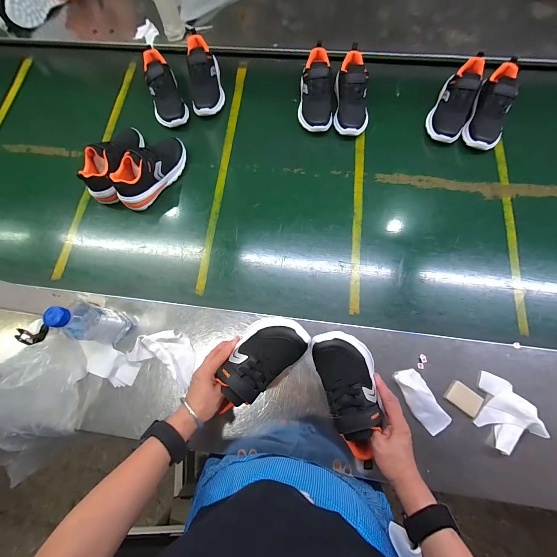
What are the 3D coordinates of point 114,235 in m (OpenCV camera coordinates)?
(-0.399, -0.106, 0.648)

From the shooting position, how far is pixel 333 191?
65.2cm

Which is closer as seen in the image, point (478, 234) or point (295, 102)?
point (478, 234)

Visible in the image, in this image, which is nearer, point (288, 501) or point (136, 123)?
point (288, 501)

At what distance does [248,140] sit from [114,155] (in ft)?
1.06

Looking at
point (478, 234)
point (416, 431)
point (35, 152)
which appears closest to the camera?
point (416, 431)

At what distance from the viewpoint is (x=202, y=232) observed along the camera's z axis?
2.107 ft

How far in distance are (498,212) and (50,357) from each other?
3.232 ft

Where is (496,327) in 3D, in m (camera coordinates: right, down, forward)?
(0.450, 0.102, 0.549)

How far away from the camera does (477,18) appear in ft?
2.52

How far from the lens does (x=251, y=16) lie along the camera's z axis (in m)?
0.78

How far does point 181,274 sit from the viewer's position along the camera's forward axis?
24.14 inches

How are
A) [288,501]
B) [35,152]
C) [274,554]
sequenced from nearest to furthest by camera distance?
1. [274,554]
2. [288,501]
3. [35,152]

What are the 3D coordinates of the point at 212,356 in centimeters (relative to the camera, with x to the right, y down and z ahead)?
(-11.0, 13.0, 44.1)

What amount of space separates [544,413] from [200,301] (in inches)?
27.03

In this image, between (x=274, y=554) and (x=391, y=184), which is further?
(x=391, y=184)

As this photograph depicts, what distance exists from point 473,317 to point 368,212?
319 millimetres

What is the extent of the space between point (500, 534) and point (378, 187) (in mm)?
1311

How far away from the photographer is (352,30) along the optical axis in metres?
0.77

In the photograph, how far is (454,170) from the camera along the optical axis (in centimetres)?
65.9

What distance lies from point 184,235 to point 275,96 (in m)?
0.47

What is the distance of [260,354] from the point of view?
409 millimetres

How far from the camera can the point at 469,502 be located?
986mm
